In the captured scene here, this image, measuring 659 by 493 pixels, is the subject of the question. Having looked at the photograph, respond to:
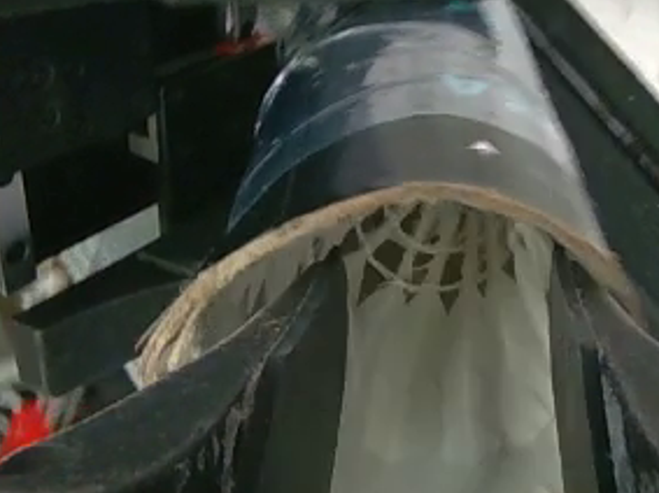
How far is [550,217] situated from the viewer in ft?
0.421

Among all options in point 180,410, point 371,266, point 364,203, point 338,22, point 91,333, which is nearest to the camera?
point 180,410

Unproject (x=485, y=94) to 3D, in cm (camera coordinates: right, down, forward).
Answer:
(2.7, -2.7, 15.8)

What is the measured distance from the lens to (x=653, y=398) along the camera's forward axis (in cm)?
8.5

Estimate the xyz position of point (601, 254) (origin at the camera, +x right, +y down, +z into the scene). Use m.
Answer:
(0.039, 0.001, 0.128)

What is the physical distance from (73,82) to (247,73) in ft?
0.182

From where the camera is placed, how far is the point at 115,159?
0.242m

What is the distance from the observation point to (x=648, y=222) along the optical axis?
1.418 ft

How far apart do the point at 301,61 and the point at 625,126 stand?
0.917ft

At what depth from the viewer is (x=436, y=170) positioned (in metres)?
0.130

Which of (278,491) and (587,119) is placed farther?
(587,119)

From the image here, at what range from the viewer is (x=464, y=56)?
6.77 inches

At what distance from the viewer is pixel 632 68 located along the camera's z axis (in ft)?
1.357

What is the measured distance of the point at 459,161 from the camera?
0.133m

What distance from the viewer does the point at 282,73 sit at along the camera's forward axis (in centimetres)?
19.8

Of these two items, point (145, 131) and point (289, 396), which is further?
point (145, 131)

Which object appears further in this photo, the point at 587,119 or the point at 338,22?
the point at 587,119

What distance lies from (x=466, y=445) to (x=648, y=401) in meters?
0.075

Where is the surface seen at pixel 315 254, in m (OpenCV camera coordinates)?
(-0.002, 0.001, 0.157)

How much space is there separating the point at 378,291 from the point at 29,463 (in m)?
0.099

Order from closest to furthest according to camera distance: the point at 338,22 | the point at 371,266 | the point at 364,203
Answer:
1. the point at 364,203
2. the point at 371,266
3. the point at 338,22

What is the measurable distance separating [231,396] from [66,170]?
0.494ft

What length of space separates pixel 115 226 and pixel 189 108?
4.0 centimetres
